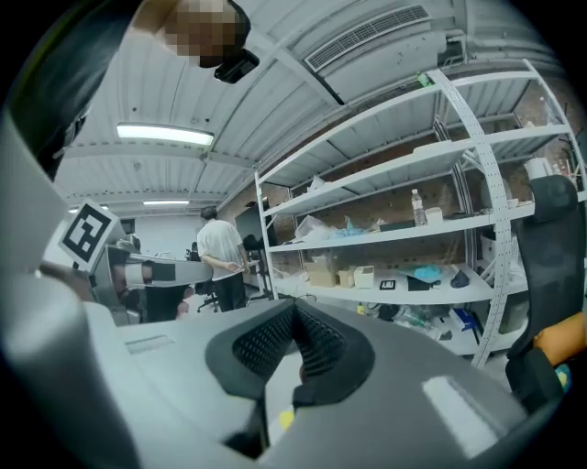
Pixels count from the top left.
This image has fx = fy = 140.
(1) Find out if the point at <251, 236> is farther than 4.1 m from the camera
(yes/no)
Solution: no
(2) Is the point at <191, 201> located more distant from the camera compared to the point at <251, 212>? (yes/no)
Solution: yes
(3) What distance is the point at <282, 205> from the camera at? Answer in meters. A rough figure will do.
Solution: 1.3 m, roughly.
(4) Camera distance of the point at <193, 310>? Answer in meters. A rough figure will do.
Solution: Maybe 2.0 m.
(5) Hey, which is nearer the camera, the point at <185, 161> or the point at <302, 152>?
Solution: Pretty sure it's the point at <302, 152>.
(6) Give the 3D distance separating the point at <302, 152> and the point at <282, 205>. Answer in meters. A rough figure will do.
Solution: The distance is about 0.5 m.
